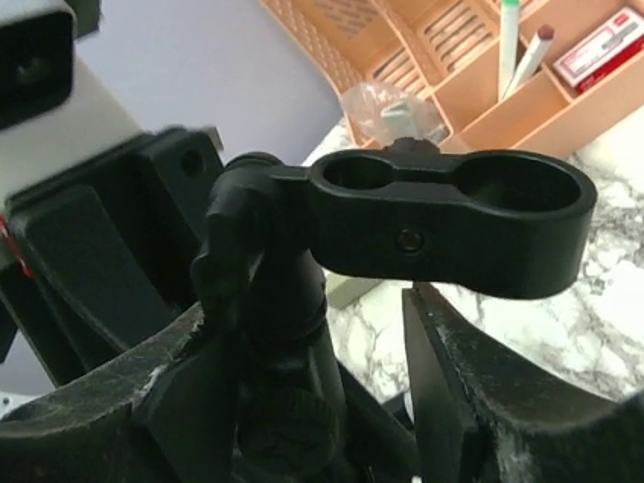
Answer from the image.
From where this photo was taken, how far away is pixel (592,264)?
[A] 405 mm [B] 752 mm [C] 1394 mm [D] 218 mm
A
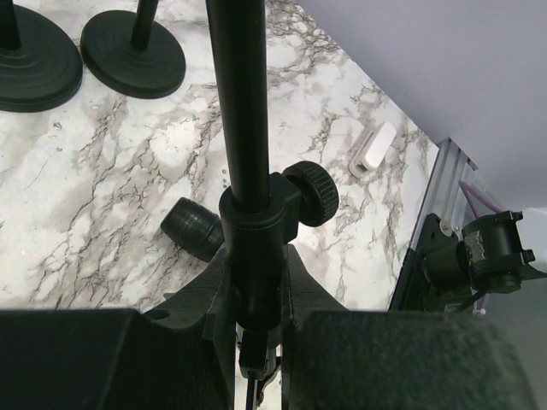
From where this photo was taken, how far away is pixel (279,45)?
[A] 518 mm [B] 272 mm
A
